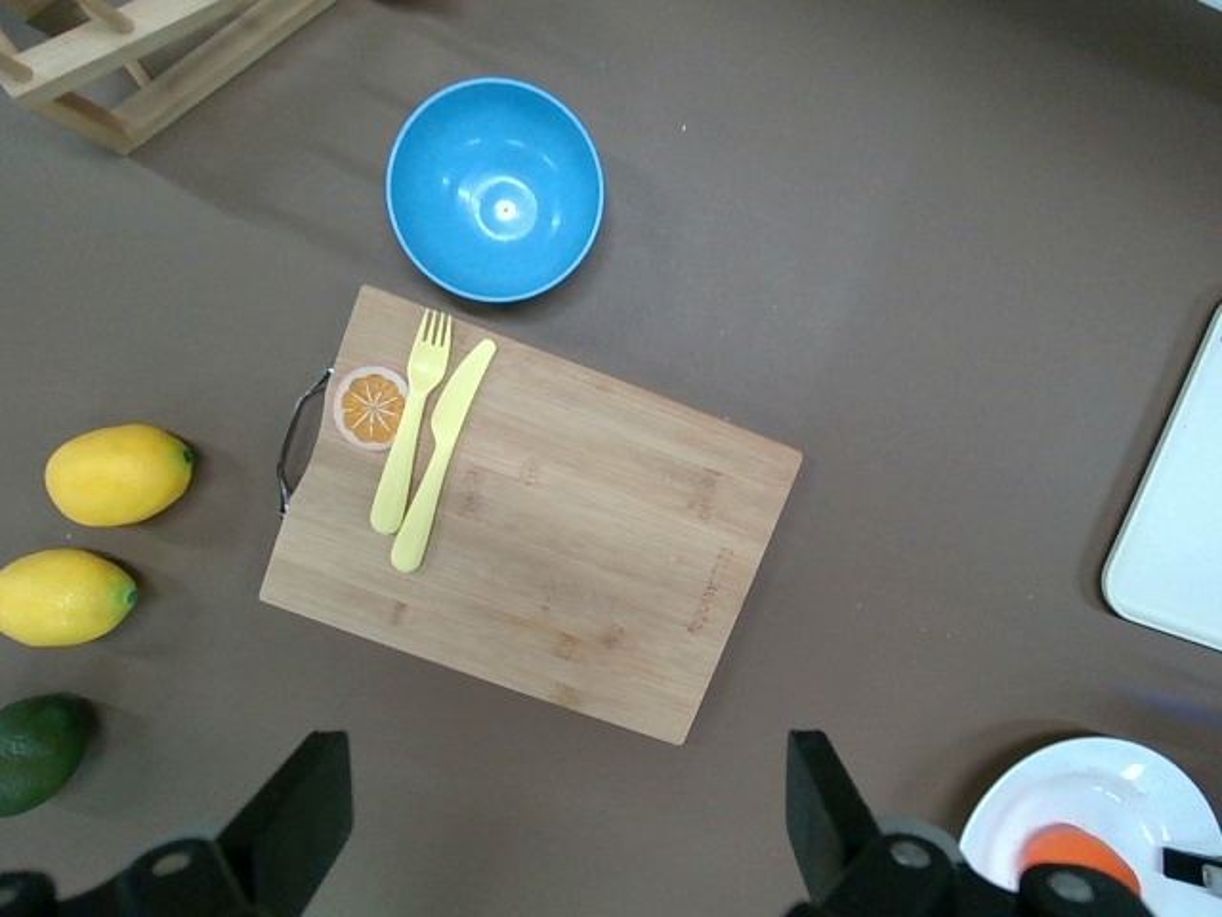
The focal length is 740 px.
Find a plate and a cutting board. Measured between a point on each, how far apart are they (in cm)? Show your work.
Plate: pixel (1127, 793), depth ≈ 58.2 cm
Cutting board: pixel (535, 545), depth ≈ 53.1 cm
Difference in the image plane ≈ 50.6 cm
Depth difference = 58.2 − 53.1 = 5.1 cm
Distance = √(difference in the image plane² + depth difference²) = √(50.6² + 5.1²) = 50.9 cm
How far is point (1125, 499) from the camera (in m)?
0.558
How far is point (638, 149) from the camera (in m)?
0.511
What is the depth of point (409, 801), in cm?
56.8
